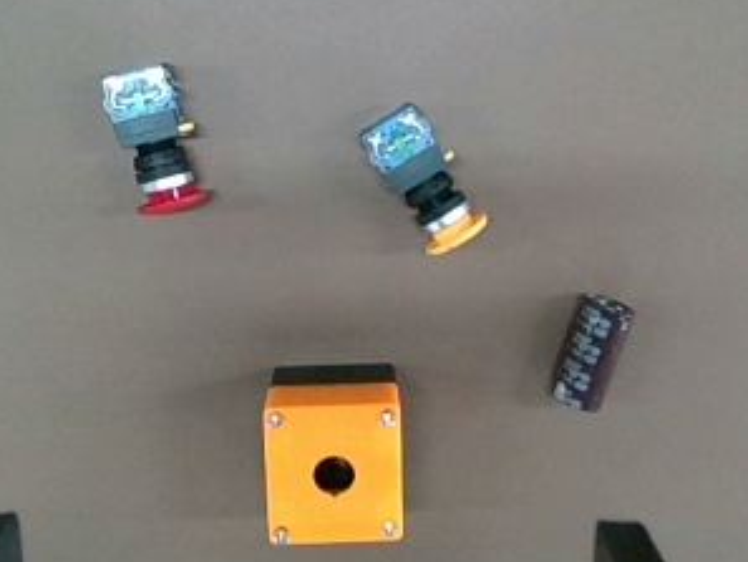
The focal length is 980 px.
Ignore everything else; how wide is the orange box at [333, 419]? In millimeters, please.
The orange box at [333, 419]: about 72 mm.
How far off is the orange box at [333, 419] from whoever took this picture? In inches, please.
It's roughly 20.1 in from the lens.
